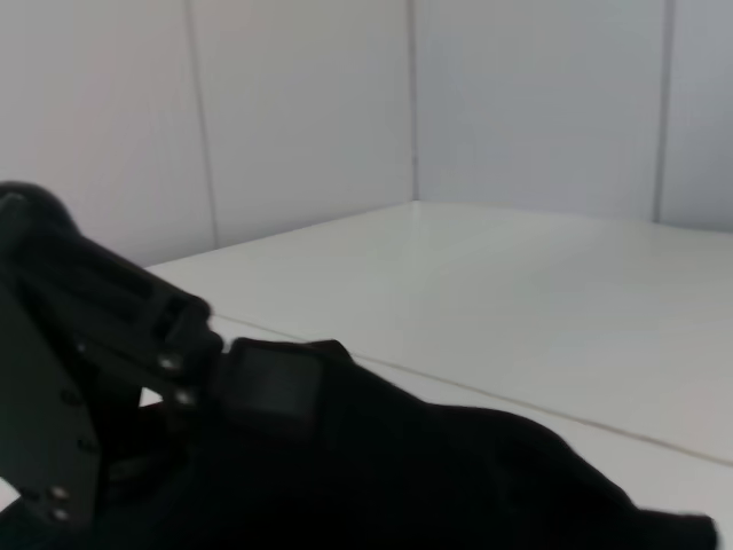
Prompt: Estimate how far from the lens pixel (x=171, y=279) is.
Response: 77.2cm

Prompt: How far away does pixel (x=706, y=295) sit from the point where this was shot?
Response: 65.0cm

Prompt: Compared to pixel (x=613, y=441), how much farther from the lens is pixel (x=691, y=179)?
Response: 51.4cm

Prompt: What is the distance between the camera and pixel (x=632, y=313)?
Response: 60.6cm

